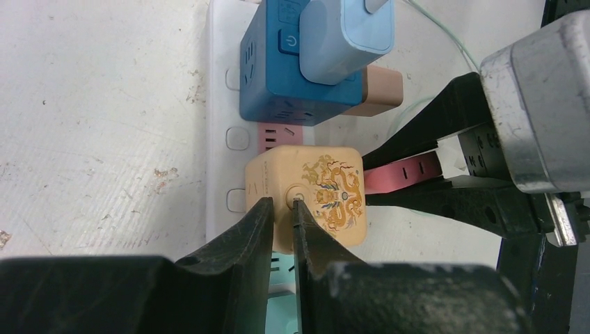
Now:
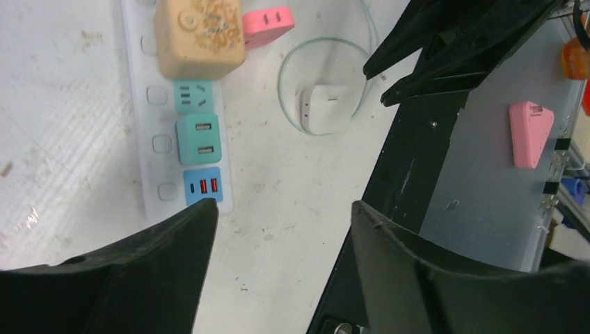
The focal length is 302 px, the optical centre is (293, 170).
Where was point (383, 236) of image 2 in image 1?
on the gripper
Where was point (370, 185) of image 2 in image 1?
[499, 267]
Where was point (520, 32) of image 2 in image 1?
moved
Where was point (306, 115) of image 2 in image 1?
hidden
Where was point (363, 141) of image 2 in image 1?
hidden
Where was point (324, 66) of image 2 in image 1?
hidden
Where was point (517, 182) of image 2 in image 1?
out of view
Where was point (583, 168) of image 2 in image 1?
out of view
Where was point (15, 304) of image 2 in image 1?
on the gripper
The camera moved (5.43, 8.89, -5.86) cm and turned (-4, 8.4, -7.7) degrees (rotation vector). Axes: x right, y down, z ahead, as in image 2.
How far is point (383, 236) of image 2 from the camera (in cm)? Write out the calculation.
In image 1: it moves with the camera, so can't triangulate
Depth by eye ~ 9.6 cm
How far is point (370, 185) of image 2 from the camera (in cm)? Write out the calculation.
In image 1: (499, 267)
Lens distortion: small
With the camera's turn undone = (499, 267) rotated by (4, -8.4, 7.7) degrees = (425, 259)
Shift in y = 259 - 185 = 74 px
Pixels from centre = 259 - 170 = 89 px
Depth = (focal length * move down - pixels from centre * move ahead) / shift = (302 * 8.89 - 89 * (-5.86)) / 74 = (2684.78 - (-521.54)) / 74 = 3206.32 / 74 = 43.3 cm
